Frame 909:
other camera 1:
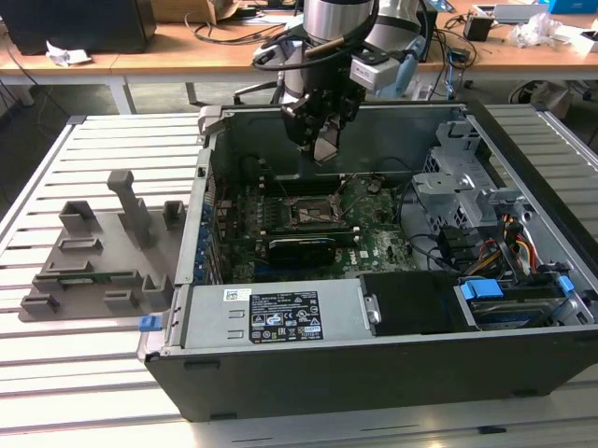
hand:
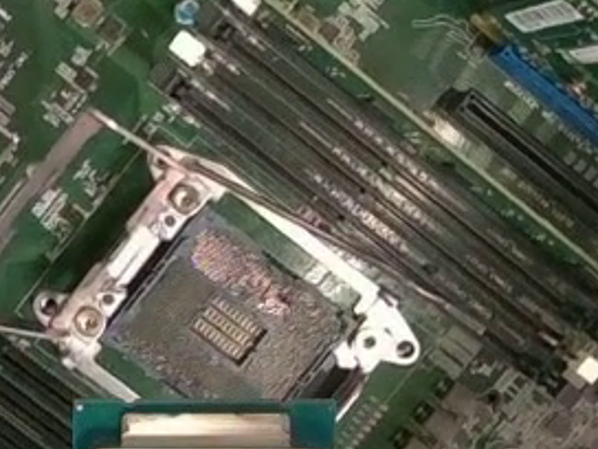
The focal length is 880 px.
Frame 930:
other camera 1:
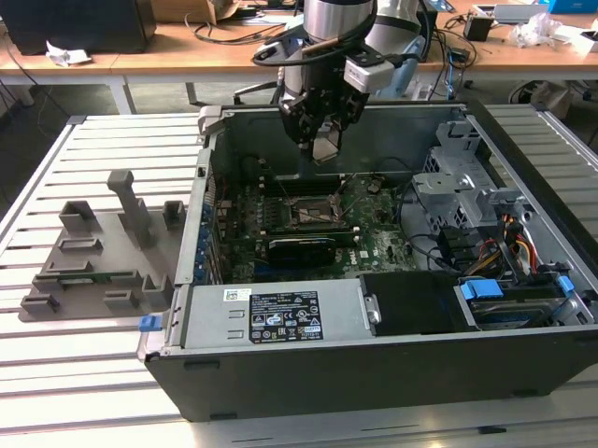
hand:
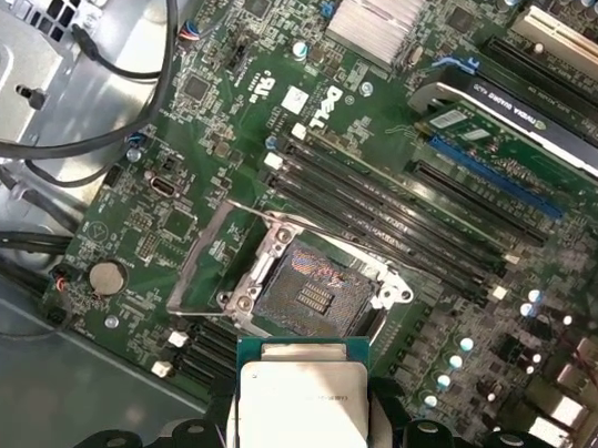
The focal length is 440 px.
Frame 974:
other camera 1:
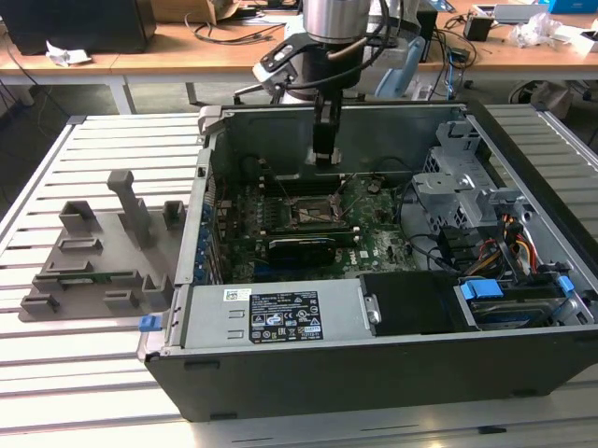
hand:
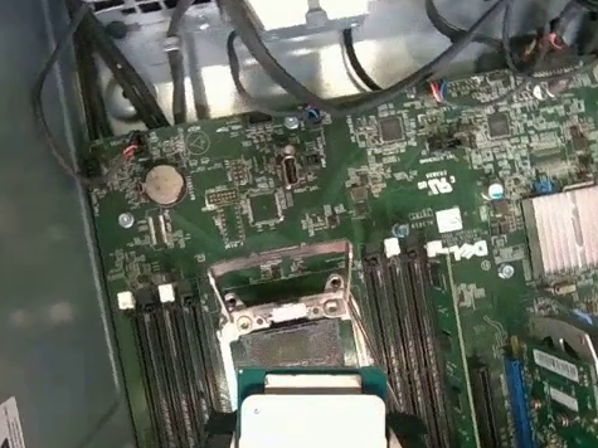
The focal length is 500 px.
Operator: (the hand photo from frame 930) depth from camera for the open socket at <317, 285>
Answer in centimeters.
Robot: Approximately 26.7 cm.
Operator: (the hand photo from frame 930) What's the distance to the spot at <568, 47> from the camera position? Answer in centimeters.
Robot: Approximately 25.2 cm.
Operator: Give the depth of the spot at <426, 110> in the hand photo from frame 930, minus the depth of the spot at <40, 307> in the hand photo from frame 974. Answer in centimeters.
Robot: 4.5 cm.
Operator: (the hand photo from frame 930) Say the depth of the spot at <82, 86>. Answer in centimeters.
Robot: Approximately 26.4 cm.
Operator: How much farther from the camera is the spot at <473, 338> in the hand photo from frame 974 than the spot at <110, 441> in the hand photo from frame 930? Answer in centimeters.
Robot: 17.4 cm.
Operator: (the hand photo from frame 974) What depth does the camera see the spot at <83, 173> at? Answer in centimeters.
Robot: Approximately 25.8 cm.
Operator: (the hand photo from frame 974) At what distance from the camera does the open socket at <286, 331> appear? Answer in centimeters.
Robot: Approximately 26.4 cm.
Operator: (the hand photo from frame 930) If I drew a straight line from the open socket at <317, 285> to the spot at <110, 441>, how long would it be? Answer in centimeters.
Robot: Approximately 17.6 cm.
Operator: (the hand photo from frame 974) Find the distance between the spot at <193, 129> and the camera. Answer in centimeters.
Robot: Approximately 26.6 cm.
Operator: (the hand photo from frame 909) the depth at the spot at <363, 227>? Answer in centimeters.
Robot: Approximately 27.0 cm.
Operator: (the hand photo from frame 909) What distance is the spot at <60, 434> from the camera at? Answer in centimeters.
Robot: Approximately 26.5 cm.
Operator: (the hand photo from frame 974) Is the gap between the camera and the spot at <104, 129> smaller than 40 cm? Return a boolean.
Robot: True
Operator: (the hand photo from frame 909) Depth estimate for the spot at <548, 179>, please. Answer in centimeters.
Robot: Approximately 27.5 cm.
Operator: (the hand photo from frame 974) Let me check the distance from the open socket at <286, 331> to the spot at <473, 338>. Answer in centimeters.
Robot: Approximately 10.4 cm.
